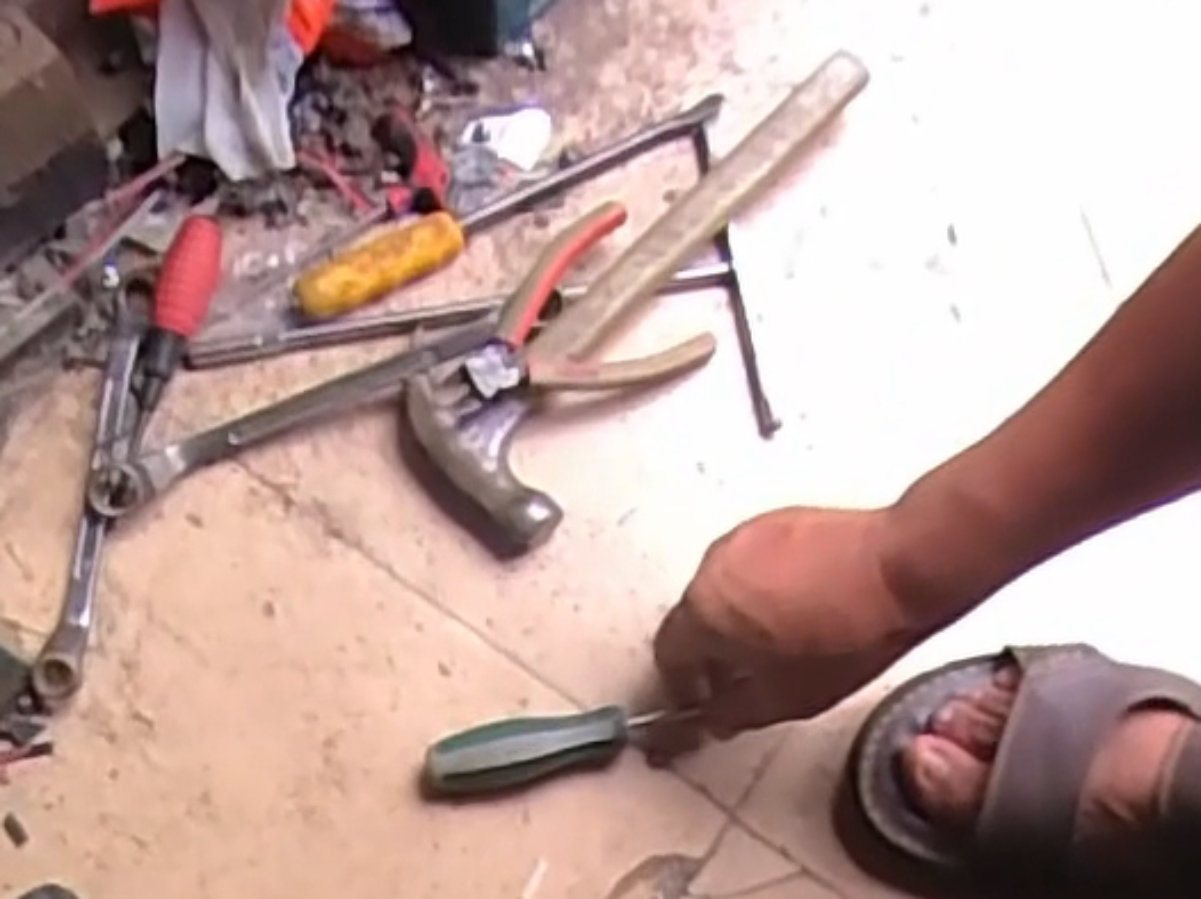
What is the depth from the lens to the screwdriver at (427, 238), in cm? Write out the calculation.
Edges: (295, 313), (718, 94)
Physical size across the view ≈ 25.6 cm
Size in pixels = √((718 − 295)² + (313 − 94)²) = 476 px
Focal length ≈ 1400 px
Depth = focal length × physical size / size in pixels = 1400 × 25.6 / 476 = 75.3 cm
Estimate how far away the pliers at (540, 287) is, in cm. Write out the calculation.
Edges: (461, 372), (714, 341)
Physical size across the view ≈ 12.9 cm
Size in pixels = √((714 − 461)² + (372 − 341)²) = 255 px
Depth = focal length × physical size / size in pixels = 1400 × 12.9 / 255 = 70.8 cm
